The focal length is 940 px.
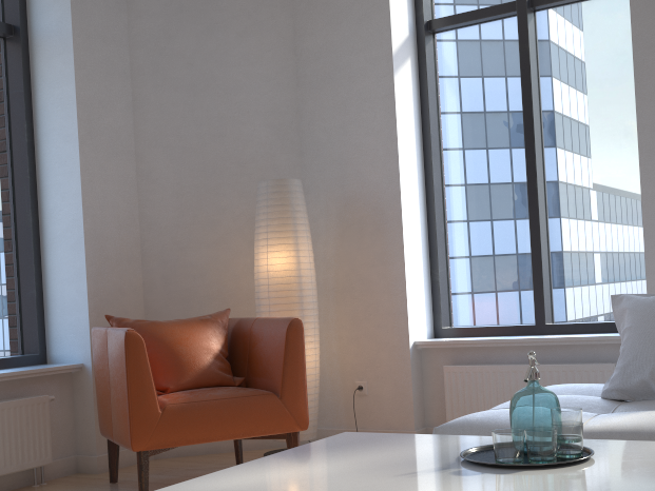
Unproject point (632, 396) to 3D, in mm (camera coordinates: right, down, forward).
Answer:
(1151, 573, 3552)

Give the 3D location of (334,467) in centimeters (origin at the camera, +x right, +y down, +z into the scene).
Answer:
(2, 57, 236)

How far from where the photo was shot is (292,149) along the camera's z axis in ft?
18.7

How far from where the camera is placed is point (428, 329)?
554cm

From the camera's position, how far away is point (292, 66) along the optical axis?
18.8 ft

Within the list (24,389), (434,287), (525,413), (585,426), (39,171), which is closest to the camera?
(525,413)

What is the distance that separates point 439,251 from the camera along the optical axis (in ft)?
18.5

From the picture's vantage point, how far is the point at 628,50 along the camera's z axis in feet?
17.1

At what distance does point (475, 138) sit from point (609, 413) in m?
2.58

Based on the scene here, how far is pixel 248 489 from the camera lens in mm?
2138

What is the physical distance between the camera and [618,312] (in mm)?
3804

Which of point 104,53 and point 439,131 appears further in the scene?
point 439,131

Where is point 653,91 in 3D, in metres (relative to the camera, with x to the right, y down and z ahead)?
(1.59, -0.75, 4.68)

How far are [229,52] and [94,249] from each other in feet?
4.80

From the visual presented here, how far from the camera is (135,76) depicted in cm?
548

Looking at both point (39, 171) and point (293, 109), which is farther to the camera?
point (293, 109)

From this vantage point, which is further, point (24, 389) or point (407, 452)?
point (24, 389)

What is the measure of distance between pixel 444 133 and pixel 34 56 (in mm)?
2427

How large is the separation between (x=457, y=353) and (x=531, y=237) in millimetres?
773

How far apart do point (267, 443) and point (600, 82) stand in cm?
279

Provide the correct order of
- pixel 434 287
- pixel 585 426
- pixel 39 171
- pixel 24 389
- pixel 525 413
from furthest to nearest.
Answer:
pixel 434 287 → pixel 39 171 → pixel 24 389 → pixel 585 426 → pixel 525 413

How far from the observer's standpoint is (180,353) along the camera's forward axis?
175 inches

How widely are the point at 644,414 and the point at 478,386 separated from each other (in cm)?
207
